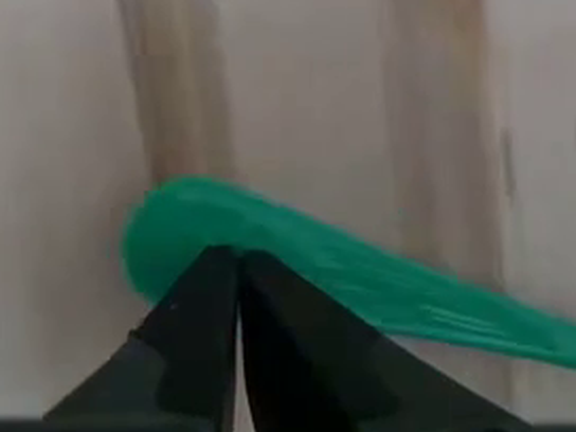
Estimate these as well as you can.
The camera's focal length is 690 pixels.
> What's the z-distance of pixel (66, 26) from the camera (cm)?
~9.7 centimeters
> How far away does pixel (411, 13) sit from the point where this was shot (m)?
~0.110 meters
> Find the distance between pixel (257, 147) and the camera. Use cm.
~10.8 centimeters
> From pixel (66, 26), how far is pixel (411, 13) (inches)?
~2.1 inches
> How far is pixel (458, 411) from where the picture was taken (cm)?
~6.5 centimeters
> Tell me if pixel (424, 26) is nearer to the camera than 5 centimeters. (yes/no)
No
